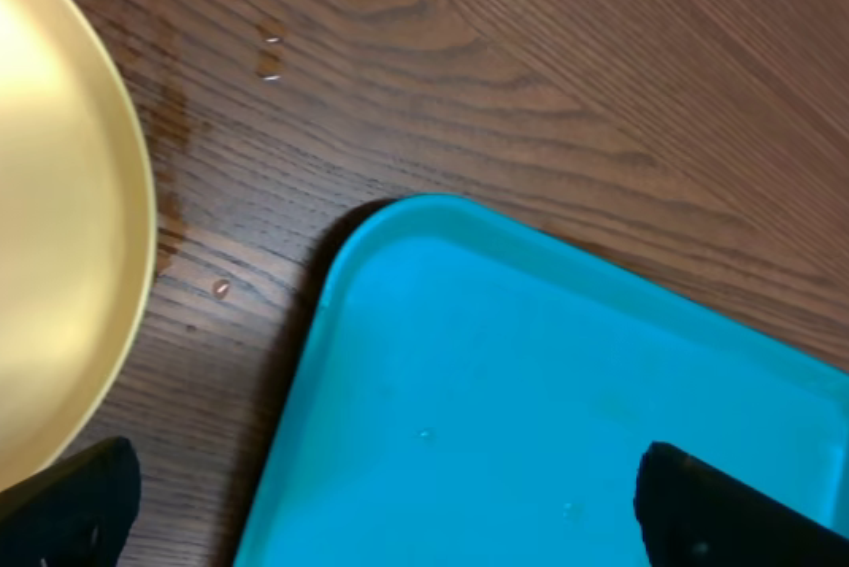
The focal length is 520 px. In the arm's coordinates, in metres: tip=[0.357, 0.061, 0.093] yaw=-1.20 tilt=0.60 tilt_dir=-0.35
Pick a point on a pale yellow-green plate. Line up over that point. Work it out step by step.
Pale yellow-green plate: pixel (16, 234)
Spot straight below the gripper: (269, 368)
Gap right in the picture ≈ -0.077 m
Gap up in the picture ≈ 0.046 m
Picture right, in the arm's axes = (cos(yaw), sin(yaw)) = (cos(-1.20), sin(-1.20)) = (0.362, -0.932)
Picture up, in the arm's axes = (-sin(yaw), cos(yaw)) = (0.932, 0.362)
Move = gap right × picture right + gap up × picture up = -0.077 × (0.362, -0.932) + 0.046 × (0.932, 0.362) = (0.015, 0.088) m
Goal = tip + move = (0.357, 0.061) + (0.015, 0.088) = (0.372, 0.149) m
Length of the move = √(0.015² + 0.088²) = 0.089 m
Lined up to begin with (within 0.02 m)? 0.089 ≥ 0.02, so no
